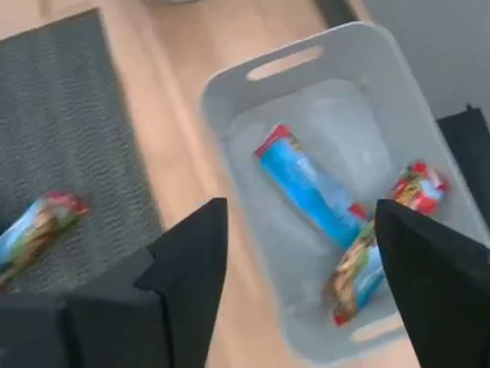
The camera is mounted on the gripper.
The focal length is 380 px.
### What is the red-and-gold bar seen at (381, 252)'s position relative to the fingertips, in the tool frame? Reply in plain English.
Expressed in the hand's own frame, the displacement to the red-and-gold bar seen at (381, 252) is 2 centimetres to the right, 0 centimetres down and 1 centimetre back.

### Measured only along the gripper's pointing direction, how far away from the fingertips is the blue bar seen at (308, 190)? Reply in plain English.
The axial distance from the jaws to the blue bar seen at (308, 190) is 17 centimetres.

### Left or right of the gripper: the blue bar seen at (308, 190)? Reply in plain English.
The side of the gripper that the blue bar seen at (308, 190) is on is the right.

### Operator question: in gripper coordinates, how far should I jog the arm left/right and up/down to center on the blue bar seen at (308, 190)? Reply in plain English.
The sideways and vertical offset from the gripper's axis to the blue bar seen at (308, 190) is 2 centimetres to the right and 7 centimetres down.

